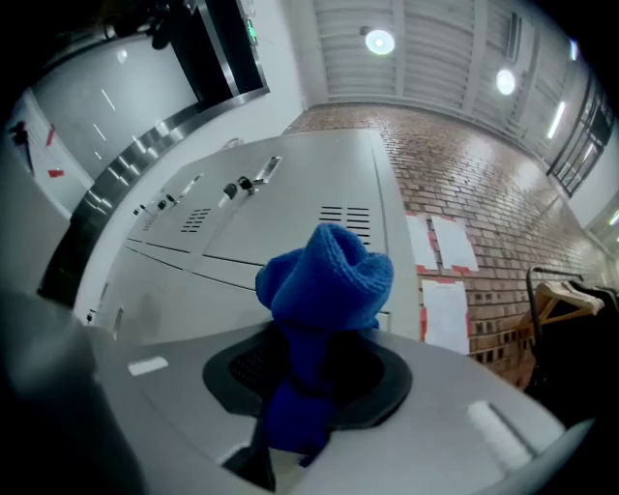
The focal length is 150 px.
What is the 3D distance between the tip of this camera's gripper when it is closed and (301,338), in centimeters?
3.2

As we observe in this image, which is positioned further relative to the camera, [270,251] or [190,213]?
[190,213]

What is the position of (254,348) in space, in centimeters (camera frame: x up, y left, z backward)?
(-5.1, 2.8, -6.3)

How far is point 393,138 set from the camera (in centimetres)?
123.4

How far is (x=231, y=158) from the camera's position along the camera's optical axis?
39.7 cm

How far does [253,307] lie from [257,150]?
1.448 ft

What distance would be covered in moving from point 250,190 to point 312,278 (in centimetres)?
25.0

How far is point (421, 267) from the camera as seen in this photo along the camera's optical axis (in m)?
0.533

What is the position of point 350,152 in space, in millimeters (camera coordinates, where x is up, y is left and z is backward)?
(207, -87, -278)

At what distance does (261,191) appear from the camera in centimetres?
25.2

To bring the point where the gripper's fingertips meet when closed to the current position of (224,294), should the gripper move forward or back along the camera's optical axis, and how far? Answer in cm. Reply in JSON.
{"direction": "forward", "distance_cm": 5.2}

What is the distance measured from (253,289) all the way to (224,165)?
41.5cm

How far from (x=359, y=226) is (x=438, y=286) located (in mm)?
581

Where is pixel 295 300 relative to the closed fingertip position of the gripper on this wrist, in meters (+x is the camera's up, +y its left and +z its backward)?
(0.027, 0.000, 0.037)

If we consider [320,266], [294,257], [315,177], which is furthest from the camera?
[315,177]

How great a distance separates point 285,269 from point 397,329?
0.113 metres

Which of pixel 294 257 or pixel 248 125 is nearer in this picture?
pixel 294 257

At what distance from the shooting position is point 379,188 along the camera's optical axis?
0.206m

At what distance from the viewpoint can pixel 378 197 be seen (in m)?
0.195

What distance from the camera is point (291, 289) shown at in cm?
7.2

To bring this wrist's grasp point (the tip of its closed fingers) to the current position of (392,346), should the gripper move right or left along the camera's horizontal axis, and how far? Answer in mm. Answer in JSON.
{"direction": "right", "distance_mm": 47}

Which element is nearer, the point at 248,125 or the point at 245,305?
the point at 245,305

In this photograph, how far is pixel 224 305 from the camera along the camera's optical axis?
151 millimetres

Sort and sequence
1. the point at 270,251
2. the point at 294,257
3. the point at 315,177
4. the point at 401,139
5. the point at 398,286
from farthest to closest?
the point at 401,139
the point at 315,177
the point at 270,251
the point at 398,286
the point at 294,257

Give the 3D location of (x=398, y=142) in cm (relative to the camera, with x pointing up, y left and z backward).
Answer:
(108.3, -91.0, -117.6)

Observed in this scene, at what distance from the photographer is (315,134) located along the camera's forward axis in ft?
1.206

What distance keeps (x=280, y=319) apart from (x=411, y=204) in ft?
3.013
